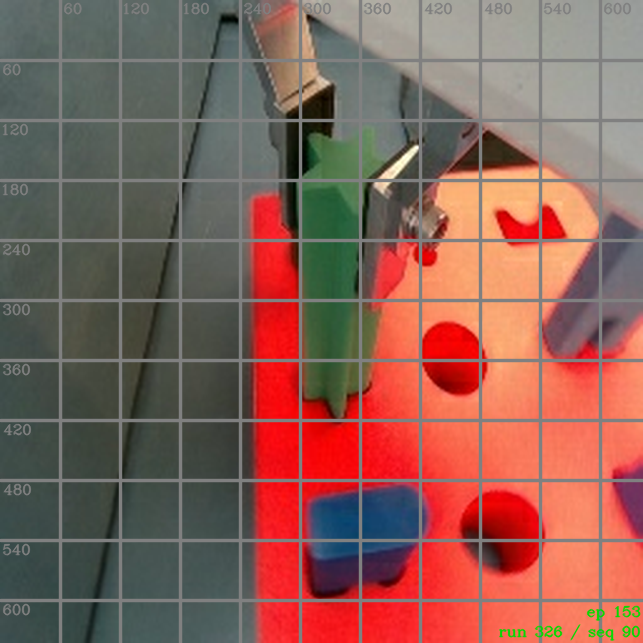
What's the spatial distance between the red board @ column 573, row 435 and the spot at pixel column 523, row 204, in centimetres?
12.3 cm

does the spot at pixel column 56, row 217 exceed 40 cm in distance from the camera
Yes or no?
no

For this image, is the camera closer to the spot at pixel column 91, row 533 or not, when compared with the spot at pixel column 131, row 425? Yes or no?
yes

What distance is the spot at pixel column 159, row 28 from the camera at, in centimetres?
37.2 cm

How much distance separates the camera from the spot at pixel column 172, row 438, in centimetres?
24.1 cm

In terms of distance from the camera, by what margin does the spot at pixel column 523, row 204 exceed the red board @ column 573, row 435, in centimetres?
7.1 cm

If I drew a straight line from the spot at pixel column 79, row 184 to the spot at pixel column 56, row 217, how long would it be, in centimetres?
2.7 cm

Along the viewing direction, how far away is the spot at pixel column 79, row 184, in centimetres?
25.9 cm

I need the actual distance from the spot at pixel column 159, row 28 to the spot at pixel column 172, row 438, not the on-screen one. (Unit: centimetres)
30.1 cm

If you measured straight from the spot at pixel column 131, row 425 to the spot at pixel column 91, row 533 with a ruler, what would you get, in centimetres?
5.3 cm

